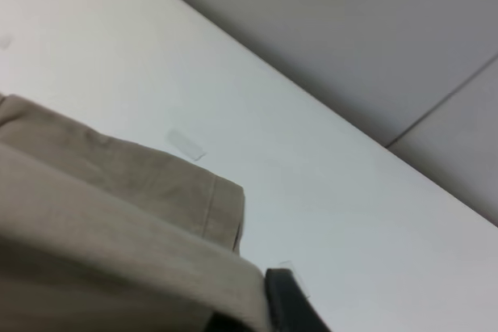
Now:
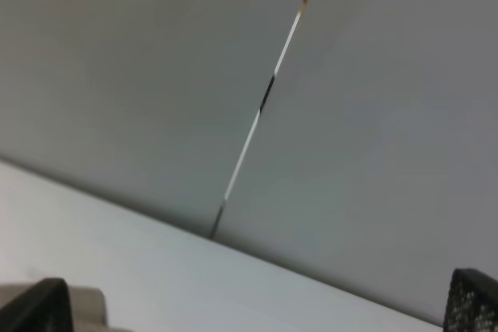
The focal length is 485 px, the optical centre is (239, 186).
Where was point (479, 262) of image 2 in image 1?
out of view
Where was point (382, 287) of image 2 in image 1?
out of view
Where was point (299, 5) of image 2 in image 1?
out of view
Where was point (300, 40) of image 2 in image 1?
out of view
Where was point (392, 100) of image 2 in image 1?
out of view
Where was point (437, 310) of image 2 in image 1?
out of view
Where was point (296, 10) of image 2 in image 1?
out of view
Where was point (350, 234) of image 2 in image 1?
out of view
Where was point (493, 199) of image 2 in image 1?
out of view
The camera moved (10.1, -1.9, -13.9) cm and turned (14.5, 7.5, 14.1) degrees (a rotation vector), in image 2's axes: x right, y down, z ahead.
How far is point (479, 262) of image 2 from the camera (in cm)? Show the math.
In image 1: out of view, so can't triangulate
Estimated depth: about 52.8 cm
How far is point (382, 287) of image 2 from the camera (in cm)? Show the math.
In image 1: out of view, so can't triangulate
Estimated depth: about 58.8 cm
